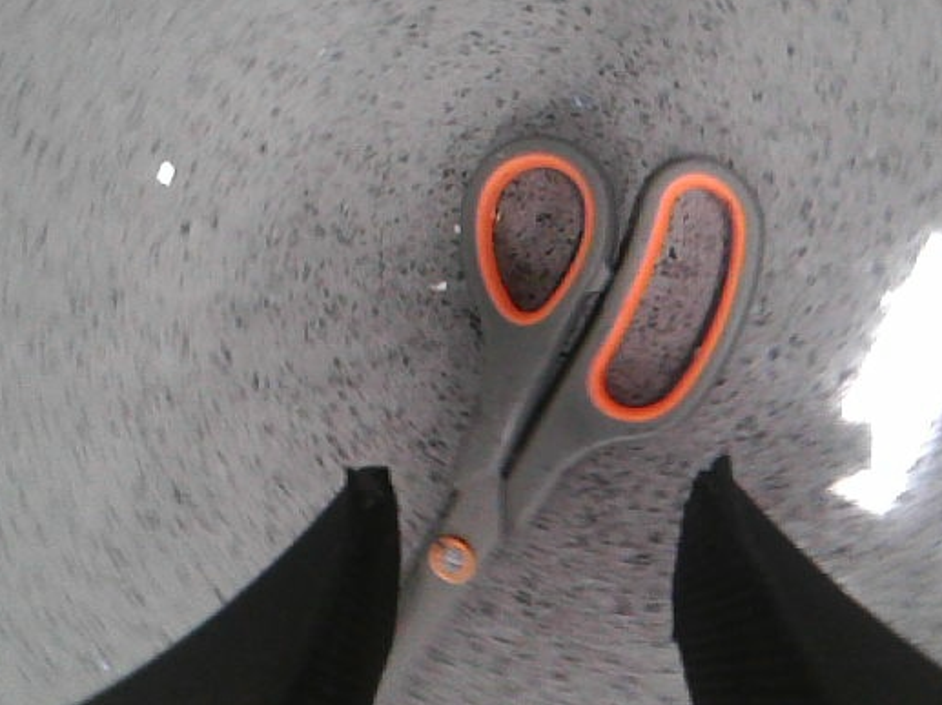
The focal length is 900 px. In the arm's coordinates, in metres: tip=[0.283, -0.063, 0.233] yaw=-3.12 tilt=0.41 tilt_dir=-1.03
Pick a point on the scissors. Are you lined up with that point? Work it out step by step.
Scissors: at (547, 410)
Where the gripper would land: (622, 414)
Offset right in the image ~ -0.019 m
Offset up in the image ~ -0.001 m
Image right, in the arm's axes = (cos(yaw), sin(yaw)) = (cos(-3.12), sin(-3.12)) = (-1.000, -0.022)
Image up, in the arm's axes = (-sin(yaw), cos(yaw)) = (0.022, -1.000)
Move = offset right * image right + offset up * image up = -0.019 * (-1.000, -0.022) + (-0.001) * (0.022, -1.000) = (0.019, 0.001) m
New position = tip + move = (0.283, -0.063) + (0.019, 0.001) = (0.302, -0.062) m
Length of the move = sqrt(0.019**2 + 0.001**2) = 0.019 m
Lined up (within 0.02 m)? 0.019 < 0.02, so yes
